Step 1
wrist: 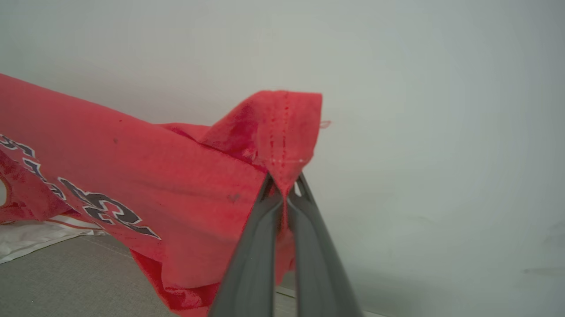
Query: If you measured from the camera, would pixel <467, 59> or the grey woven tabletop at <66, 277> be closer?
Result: pixel <467, 59>
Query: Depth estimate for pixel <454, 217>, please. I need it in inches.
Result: 11.1 in
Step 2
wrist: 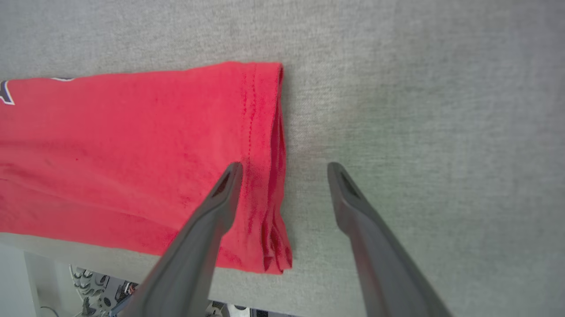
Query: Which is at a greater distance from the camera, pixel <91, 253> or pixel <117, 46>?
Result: pixel <91, 253>
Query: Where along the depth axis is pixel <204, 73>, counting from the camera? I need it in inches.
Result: 4.7 in
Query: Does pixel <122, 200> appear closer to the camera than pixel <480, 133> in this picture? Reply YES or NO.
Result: NO
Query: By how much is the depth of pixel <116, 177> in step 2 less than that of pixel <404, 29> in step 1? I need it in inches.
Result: 1.3 in
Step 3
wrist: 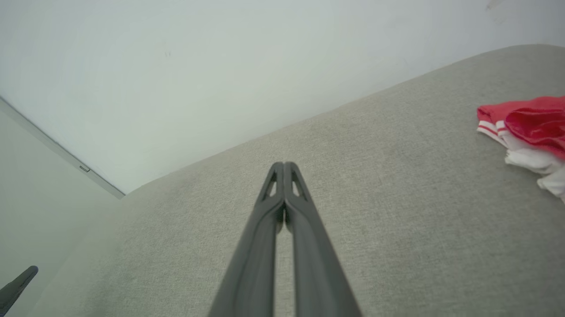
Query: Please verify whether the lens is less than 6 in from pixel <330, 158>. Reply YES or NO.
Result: NO
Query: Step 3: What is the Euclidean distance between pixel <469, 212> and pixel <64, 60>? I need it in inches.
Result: 39.0 in
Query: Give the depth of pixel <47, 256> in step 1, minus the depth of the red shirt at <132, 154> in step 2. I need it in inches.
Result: 4.8 in
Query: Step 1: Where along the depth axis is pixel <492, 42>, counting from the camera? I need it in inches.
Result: 6.8 in
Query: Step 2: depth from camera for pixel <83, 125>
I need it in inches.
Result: 5.7 in
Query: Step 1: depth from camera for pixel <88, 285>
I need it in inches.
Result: 9.6 in
